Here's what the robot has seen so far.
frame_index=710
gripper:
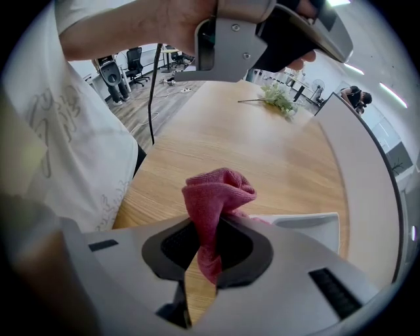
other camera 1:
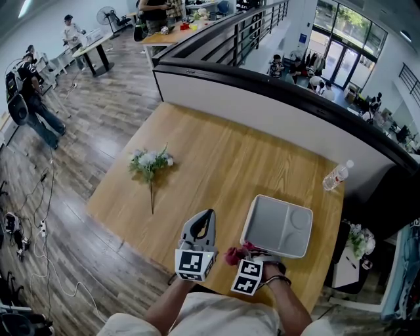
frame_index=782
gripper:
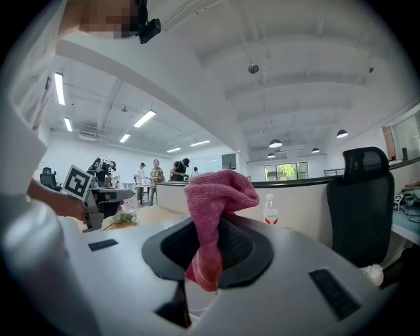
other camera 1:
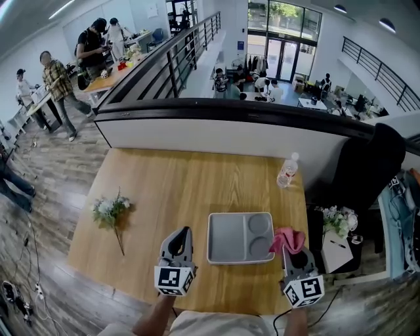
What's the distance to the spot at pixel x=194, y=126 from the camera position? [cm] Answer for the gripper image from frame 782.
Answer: 408.1
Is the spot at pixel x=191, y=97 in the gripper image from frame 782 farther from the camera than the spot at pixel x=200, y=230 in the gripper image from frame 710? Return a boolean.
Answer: true
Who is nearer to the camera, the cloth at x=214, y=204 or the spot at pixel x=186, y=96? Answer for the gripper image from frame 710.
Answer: cloth at x=214, y=204
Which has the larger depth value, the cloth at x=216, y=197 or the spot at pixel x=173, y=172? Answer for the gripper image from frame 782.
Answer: spot at pixel x=173, y=172
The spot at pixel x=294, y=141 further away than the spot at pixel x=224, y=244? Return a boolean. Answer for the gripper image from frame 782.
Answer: true
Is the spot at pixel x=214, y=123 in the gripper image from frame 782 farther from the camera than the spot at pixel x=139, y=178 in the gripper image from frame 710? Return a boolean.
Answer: true
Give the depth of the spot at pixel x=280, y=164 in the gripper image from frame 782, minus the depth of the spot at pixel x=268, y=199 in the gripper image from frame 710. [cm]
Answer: 442.3
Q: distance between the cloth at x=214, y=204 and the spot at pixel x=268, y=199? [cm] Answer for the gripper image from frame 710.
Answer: 16.0
